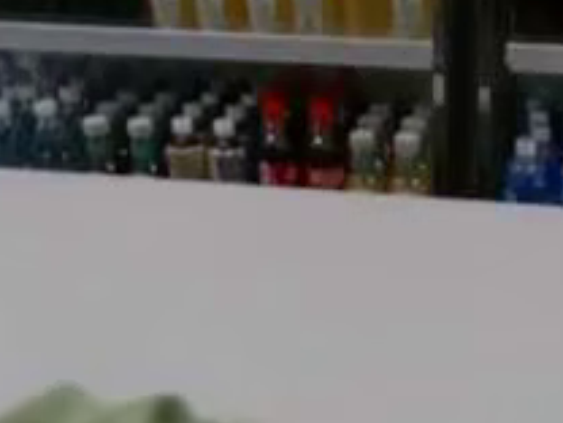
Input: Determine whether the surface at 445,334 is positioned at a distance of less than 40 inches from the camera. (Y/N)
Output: Y
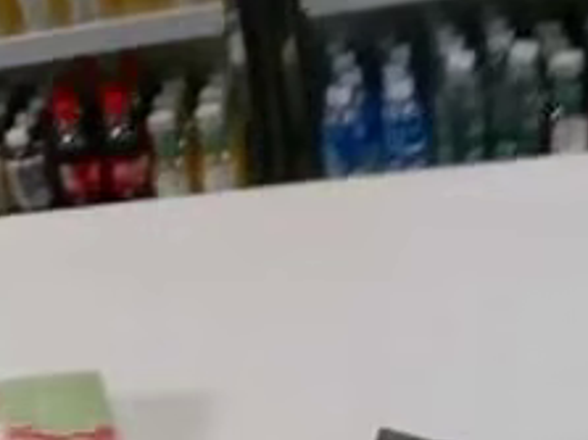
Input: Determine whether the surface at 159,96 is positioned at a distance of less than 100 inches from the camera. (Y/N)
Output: Y
